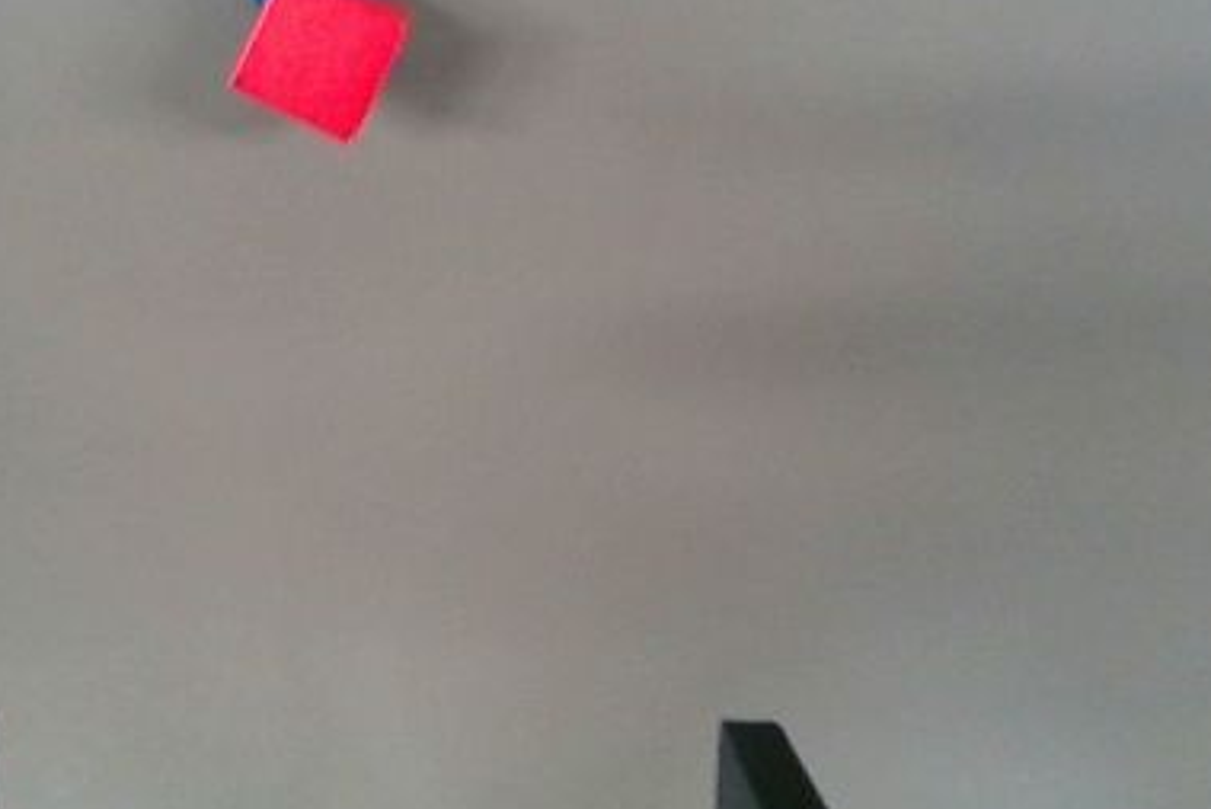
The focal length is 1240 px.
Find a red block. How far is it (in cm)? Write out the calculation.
Position in the image: (330, 33)
Endpoints: (260, 17), (384, 76)
Apparent size = √((384 − 260)² + (76 − 17)²) = 137 px
True size ≈ 4.8 cm
Distance = focal length × true size / apparent size = 1240 × 4.8 / 137 = 43.4 cm
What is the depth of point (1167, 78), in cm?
53.3
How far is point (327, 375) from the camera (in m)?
0.58
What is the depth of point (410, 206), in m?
0.55
